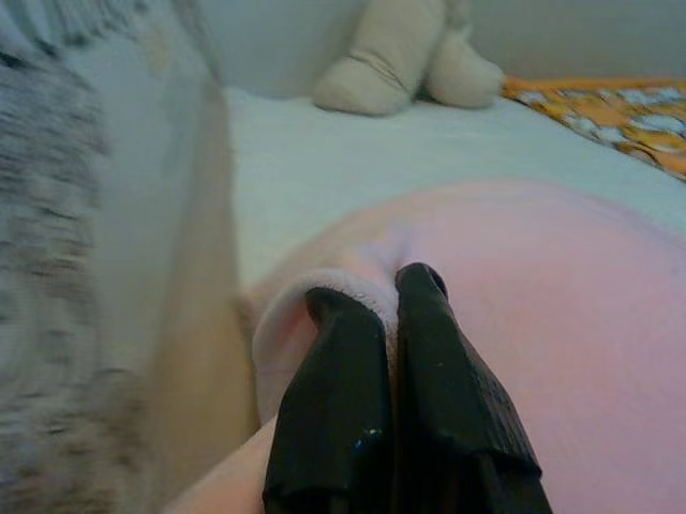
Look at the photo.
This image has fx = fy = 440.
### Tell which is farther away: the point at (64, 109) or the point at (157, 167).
The point at (157, 167).

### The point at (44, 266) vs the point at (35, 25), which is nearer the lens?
The point at (44, 266).

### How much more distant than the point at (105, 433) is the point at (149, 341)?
Roughly 87 millimeters.

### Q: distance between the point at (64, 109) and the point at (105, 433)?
Roughly 182 millimeters.

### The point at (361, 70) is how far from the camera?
Roughly 1080 millimeters.

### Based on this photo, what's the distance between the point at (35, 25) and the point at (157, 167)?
Roughly 177 millimeters.

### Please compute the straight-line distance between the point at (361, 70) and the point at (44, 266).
Roughly 1014 millimeters.

